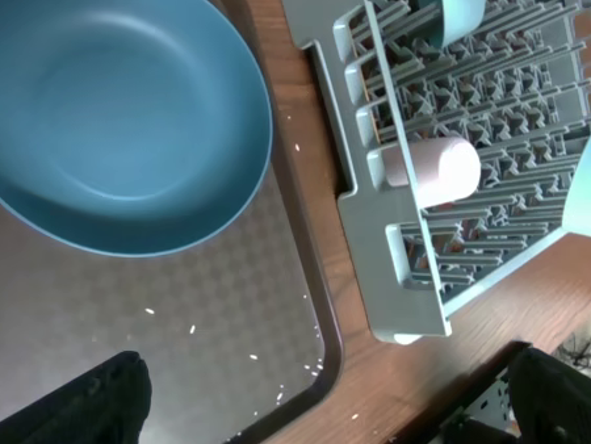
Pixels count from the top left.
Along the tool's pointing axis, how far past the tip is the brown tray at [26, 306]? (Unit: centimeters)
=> 15.7 centimeters
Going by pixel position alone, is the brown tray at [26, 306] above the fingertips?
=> Yes
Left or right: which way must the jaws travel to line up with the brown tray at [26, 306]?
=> Left
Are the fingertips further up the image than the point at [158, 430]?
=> Yes
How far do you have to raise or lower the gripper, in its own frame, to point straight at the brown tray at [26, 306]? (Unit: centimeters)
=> Down 10.4 centimeters
